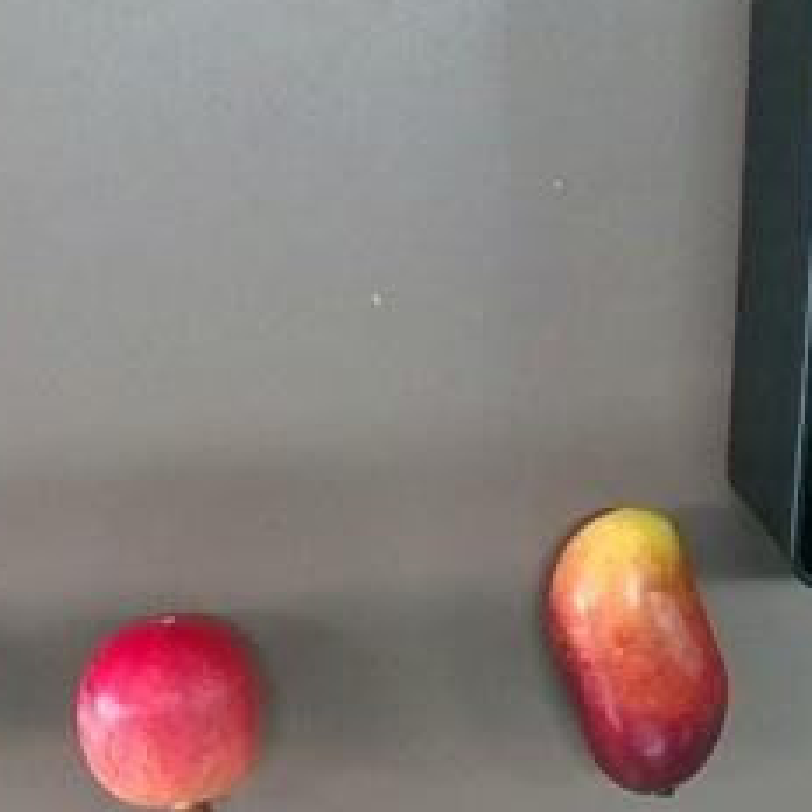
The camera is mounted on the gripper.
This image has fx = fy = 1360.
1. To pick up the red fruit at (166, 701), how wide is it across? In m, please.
roughly 0.072 m
